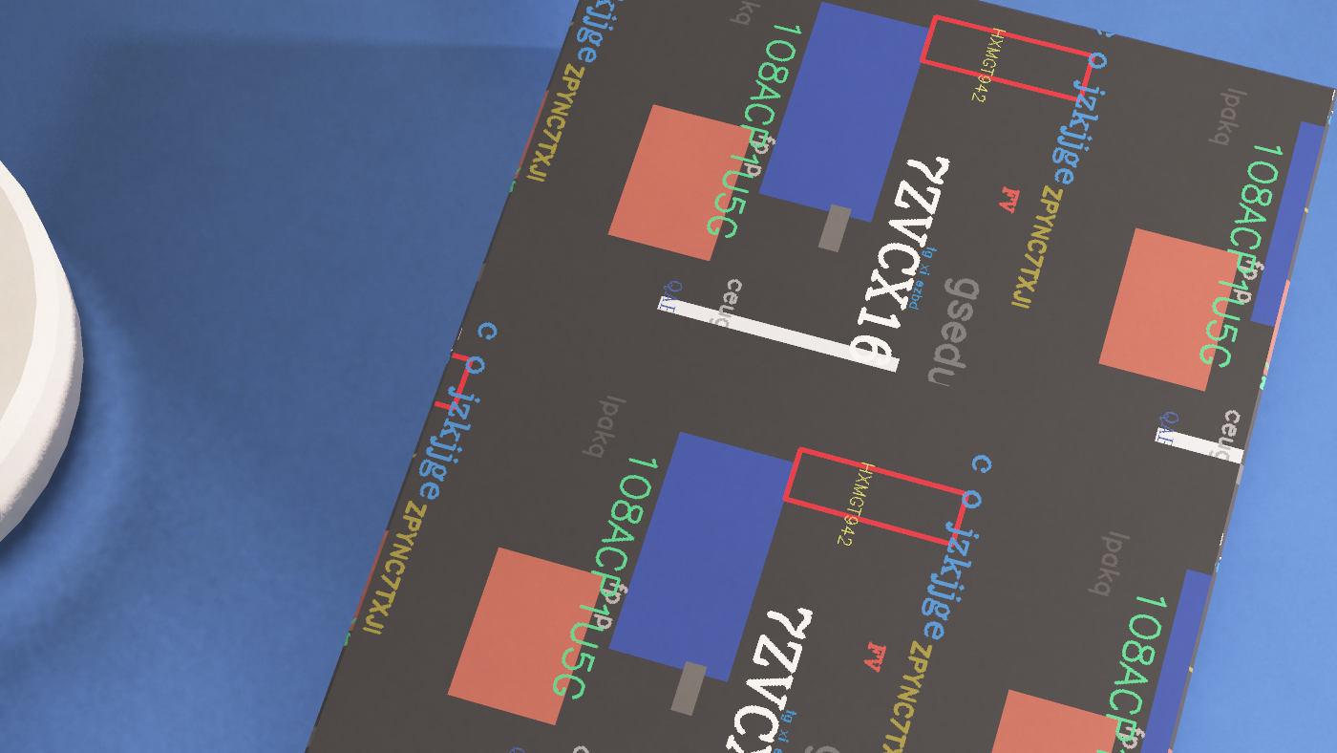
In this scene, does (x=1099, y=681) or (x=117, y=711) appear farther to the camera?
(x=117, y=711)

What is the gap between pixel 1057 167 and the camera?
65.6 cm

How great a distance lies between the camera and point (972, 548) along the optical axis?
24.50 inches

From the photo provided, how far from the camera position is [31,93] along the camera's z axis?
739 millimetres

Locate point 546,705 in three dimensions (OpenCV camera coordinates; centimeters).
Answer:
(-2.3, 6.3, 61.1)

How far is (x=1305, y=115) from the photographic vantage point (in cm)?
66.0

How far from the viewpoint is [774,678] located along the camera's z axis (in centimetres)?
61.2

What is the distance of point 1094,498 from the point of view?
626mm

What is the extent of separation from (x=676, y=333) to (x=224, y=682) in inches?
4.99

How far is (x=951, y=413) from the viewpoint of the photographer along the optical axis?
24.97 inches

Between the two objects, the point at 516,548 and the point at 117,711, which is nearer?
the point at 516,548

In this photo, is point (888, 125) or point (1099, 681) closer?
point (1099, 681)

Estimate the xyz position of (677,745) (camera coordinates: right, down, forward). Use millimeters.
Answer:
(2, 70, 607)

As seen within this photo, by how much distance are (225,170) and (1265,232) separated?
238mm

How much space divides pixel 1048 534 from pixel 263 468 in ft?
0.59

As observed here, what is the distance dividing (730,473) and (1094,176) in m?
0.10

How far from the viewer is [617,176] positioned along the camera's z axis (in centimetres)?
65.8

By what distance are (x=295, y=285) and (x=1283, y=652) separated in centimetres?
23.3

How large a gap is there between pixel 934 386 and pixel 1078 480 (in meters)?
0.03

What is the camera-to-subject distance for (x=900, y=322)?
0.64m

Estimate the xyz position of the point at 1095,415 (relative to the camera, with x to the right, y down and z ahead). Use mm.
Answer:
(85, 8, 633)
